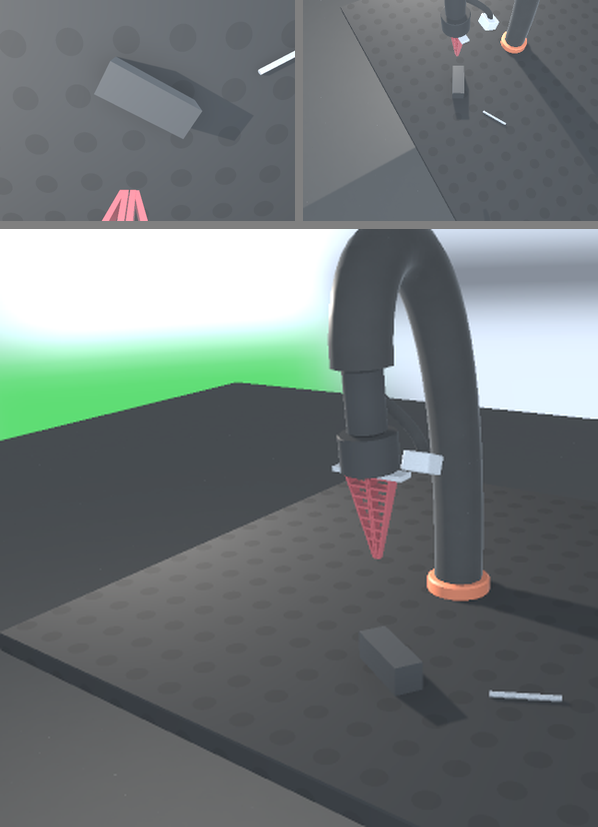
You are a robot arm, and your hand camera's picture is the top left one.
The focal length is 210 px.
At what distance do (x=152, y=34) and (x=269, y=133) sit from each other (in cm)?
18.5

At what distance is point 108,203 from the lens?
11.69 inches

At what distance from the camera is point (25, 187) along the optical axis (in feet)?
0.944

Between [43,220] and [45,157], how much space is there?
10.5 cm

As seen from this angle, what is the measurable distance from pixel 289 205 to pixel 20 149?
370mm

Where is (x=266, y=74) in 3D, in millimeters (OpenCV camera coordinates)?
(133, -40, 234)

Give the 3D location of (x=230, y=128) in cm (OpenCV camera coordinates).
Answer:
(10.2, 2.1, 25.7)

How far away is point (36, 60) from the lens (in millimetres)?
229

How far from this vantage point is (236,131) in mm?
259

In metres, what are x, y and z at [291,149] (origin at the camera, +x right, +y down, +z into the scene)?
(0.184, 0.050, 0.268)

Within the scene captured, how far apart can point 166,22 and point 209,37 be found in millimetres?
48

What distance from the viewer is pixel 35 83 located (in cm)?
23.8

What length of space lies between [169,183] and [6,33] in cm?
25.5

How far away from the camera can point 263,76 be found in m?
0.234

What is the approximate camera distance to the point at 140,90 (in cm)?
20.3

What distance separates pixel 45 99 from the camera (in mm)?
245

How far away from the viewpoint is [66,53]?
0.743 ft

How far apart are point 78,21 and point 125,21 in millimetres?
47
